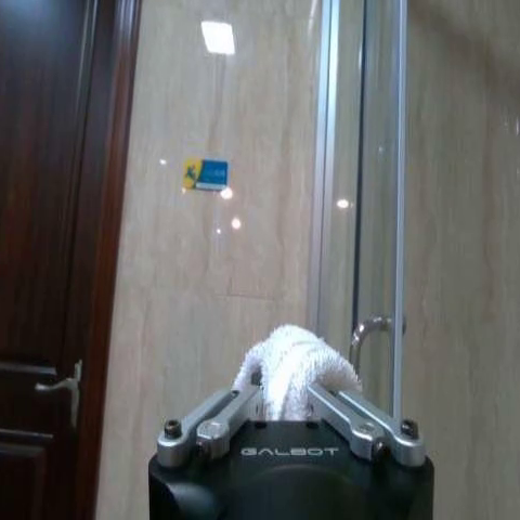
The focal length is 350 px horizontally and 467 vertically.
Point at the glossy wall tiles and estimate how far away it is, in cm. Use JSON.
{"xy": [219, 39], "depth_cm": 97.9}
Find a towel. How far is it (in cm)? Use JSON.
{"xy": [289, 367], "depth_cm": 16.3}
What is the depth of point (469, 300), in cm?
89.5
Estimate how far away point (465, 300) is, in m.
0.895
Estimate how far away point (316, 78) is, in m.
0.952
